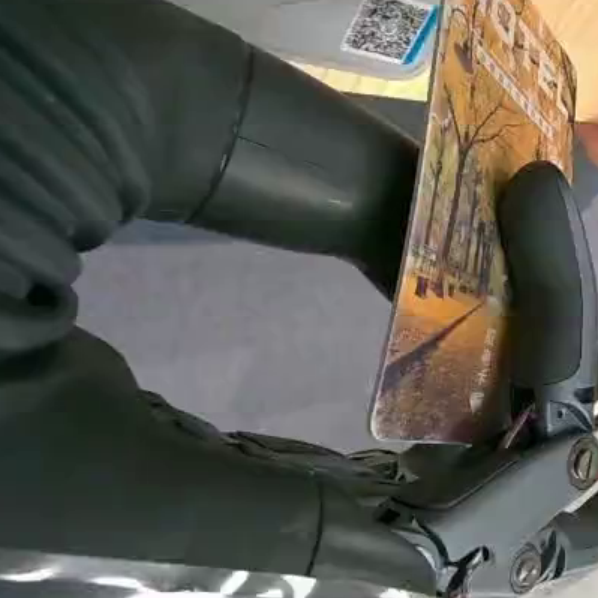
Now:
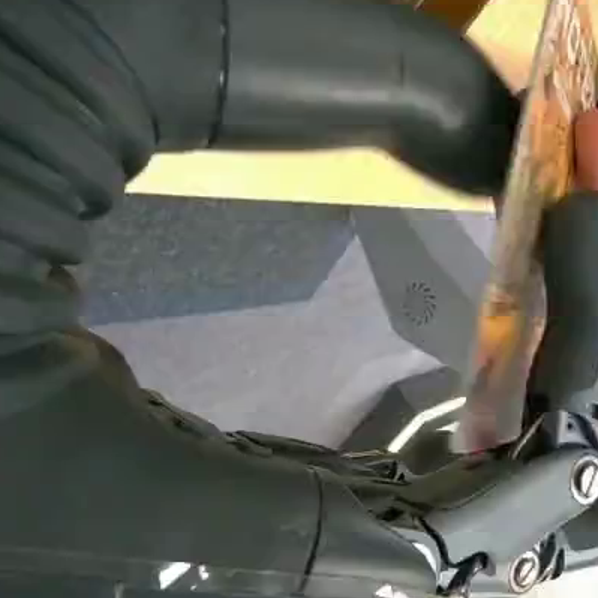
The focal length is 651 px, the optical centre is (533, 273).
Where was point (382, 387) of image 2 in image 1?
out of view
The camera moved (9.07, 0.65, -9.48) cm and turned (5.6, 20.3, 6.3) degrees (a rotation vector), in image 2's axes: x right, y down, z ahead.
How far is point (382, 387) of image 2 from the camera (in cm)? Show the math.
Same point in image 1: out of view, so can't triangulate
Depth by eye ≈ 299.4 cm
